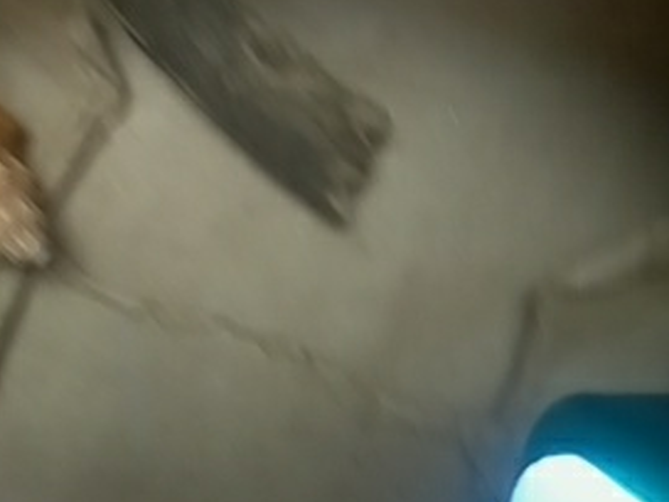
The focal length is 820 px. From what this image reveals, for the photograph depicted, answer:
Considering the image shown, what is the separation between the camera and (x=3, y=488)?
0.165m

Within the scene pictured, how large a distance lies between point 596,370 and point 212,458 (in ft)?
0.258

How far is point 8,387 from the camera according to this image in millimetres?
165

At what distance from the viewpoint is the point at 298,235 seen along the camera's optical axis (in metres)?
0.171

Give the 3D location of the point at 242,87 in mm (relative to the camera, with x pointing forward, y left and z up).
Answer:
(156, 17, 32)

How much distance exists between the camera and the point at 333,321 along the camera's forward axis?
0.172 m

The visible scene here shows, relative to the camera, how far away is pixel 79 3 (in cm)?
16.0

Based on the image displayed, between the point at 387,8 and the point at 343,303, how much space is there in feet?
0.199

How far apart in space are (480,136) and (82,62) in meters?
0.083

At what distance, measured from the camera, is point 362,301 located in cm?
17.2

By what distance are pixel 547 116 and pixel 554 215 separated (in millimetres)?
20

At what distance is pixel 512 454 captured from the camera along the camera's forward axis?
17.4 cm

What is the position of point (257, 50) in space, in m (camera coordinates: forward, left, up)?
(0.155, 0.014, 0.038)

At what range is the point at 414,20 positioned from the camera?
16.7 centimetres

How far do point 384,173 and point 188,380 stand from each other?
0.059 meters

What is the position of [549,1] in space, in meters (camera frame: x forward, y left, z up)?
(0.161, -0.041, 0.047)

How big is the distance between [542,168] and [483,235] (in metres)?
0.018

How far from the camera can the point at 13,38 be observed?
16.0cm
